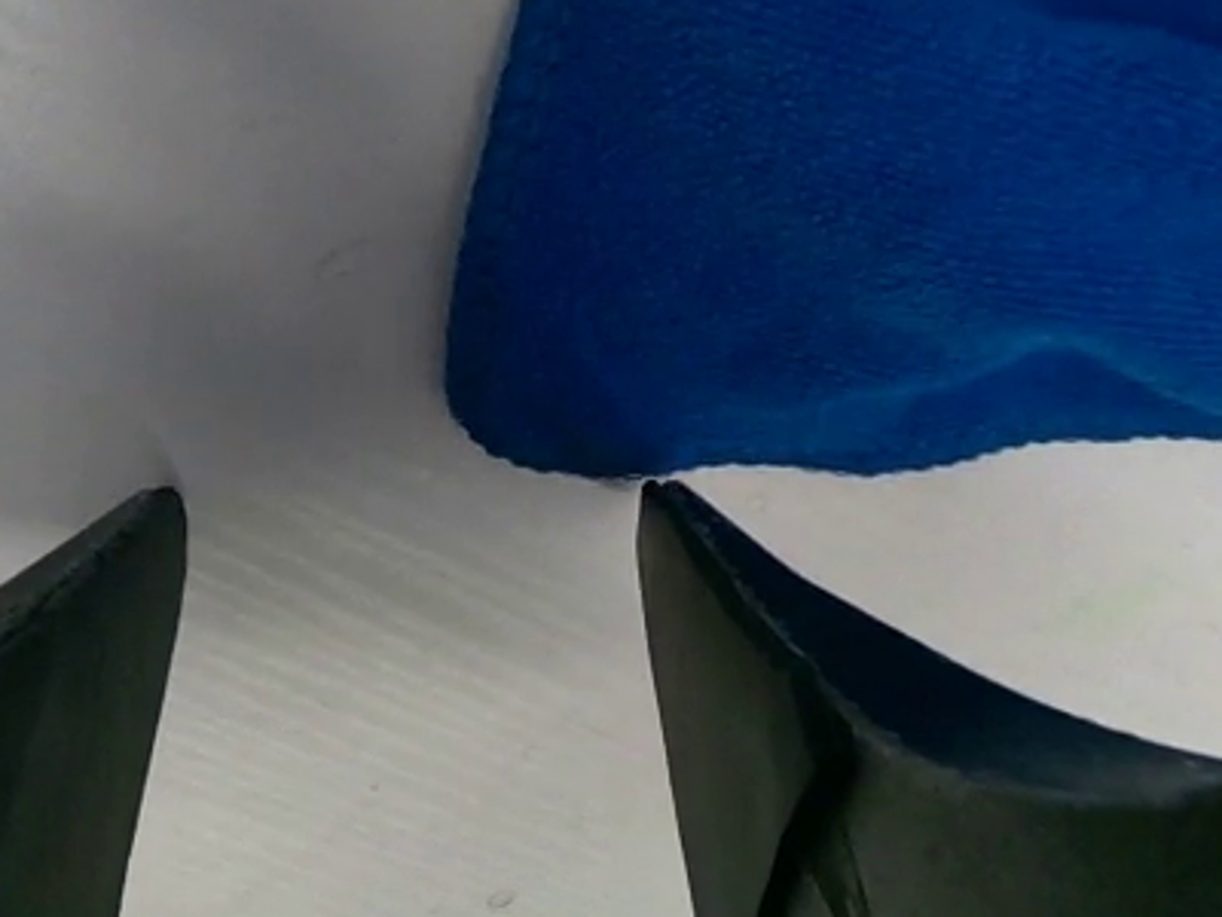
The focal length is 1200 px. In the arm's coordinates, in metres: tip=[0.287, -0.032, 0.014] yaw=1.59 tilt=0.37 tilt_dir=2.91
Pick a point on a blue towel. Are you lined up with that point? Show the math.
Blue towel: at (963, 105)
Where the gripper would land: (410, 481)
Offset right in the picture ~ 0.064 m
Offset up in the picture ~ 0.049 m
Picture right, in the arm's axes = (cos(yaw), sin(yaw)) = (cos(1.59), sin(1.59)) = (-0.019, 1.000)
Picture up, in the arm's axes = (-sin(yaw), cos(yaw)) = (-1.000, -0.019)
Move = offset right * picture right + offset up * picture up = 0.064 * (-0.019, 1.000) + 0.049 * (-1.000, -0.019) = (-0.050, 0.063) m
New position = tip + move = (0.287, -0.032) + (-0.050, 0.063) = (0.237, 0.031) m
Distance to move = sqrt((-0.050)**2 + 0.063**2) = 0.080 m
Lined up (within 0.02 m)? 0.080 >= 0.02, so no
